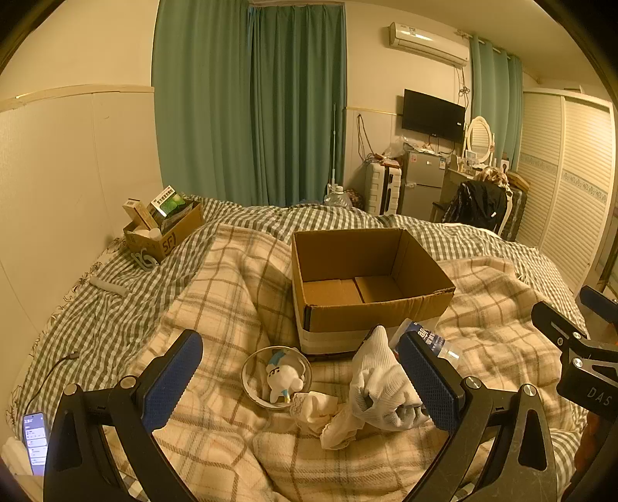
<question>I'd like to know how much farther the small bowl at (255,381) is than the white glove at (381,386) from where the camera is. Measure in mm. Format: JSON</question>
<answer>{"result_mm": 108}</answer>
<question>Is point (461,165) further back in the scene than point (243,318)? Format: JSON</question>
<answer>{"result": true}</answer>
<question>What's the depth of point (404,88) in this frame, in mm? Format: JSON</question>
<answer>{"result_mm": 1741}</answer>
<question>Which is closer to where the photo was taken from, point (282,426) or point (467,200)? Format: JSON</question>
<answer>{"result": "point (282,426)"}</answer>
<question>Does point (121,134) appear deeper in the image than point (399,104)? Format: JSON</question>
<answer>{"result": false}</answer>
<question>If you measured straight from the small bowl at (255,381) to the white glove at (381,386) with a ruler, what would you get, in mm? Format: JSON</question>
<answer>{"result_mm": 175}</answer>
